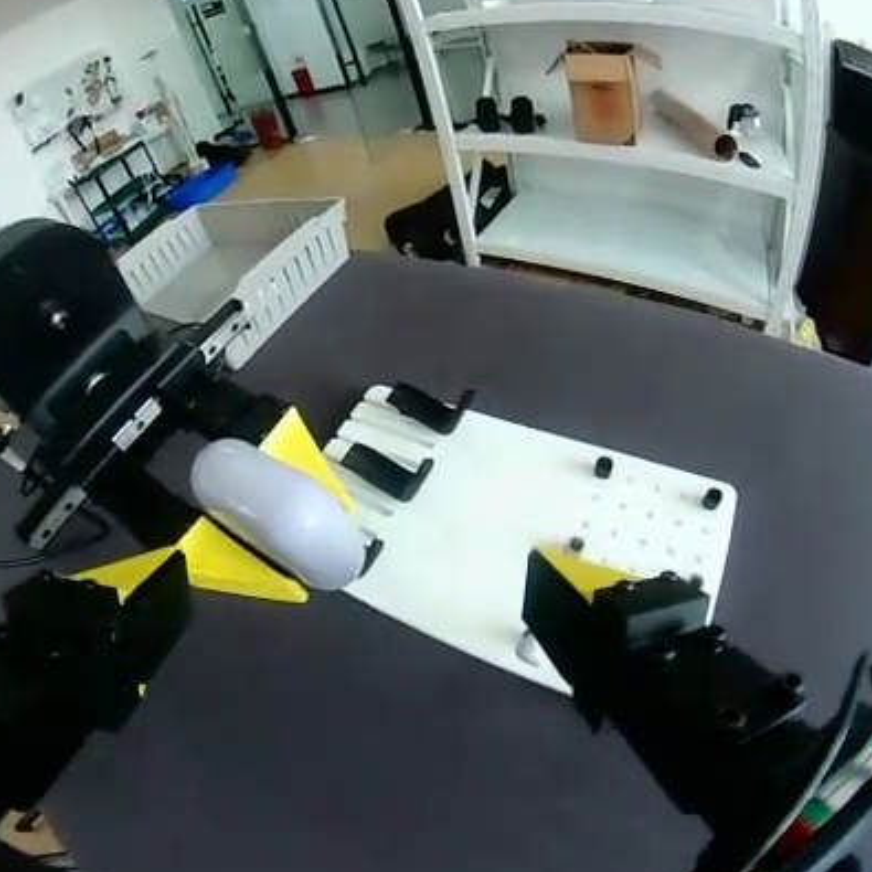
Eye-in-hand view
Give an estimate of the overall length of the earbud case. Answer in a sentence.
Answer: A ruler laid along the earbud case would read about 55 mm.
